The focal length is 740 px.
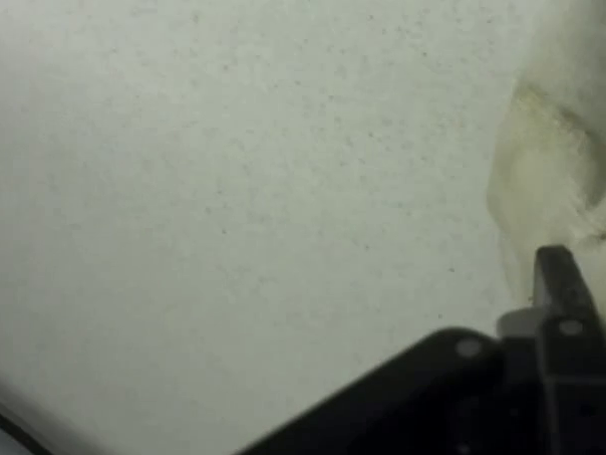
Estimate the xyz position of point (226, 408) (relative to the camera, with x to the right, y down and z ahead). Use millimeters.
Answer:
(-54, 133, 567)

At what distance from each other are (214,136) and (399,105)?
0.130 meters

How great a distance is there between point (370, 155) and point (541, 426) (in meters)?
0.336

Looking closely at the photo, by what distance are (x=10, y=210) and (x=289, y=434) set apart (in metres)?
0.543

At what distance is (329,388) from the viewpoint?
1.673ft

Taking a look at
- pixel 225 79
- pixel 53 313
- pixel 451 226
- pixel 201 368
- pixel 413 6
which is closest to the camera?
pixel 413 6

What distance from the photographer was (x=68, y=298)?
0.607m

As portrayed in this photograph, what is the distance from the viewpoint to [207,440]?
0.593 metres

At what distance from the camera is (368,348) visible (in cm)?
48.0

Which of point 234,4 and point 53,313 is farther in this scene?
point 53,313

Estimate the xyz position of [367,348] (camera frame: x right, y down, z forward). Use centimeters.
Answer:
(4.2, 7.8, 48.0)

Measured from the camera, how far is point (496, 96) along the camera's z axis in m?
0.372

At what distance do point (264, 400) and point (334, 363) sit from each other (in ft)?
0.246

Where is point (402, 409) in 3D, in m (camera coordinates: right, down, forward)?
(0.014, 0.026, 0.105)

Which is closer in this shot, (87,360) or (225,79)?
(225,79)

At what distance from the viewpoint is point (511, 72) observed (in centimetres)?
36.4

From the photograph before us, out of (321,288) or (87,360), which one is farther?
(87,360)

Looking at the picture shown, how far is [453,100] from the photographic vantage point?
0.386 m

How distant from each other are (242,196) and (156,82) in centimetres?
8.9

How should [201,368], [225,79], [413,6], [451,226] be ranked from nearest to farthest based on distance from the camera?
1. [413,6]
2. [451,226]
3. [225,79]
4. [201,368]

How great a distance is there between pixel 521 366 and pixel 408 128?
0.296 m

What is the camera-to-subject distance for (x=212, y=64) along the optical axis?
0.457 metres

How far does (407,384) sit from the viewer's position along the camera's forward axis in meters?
0.110
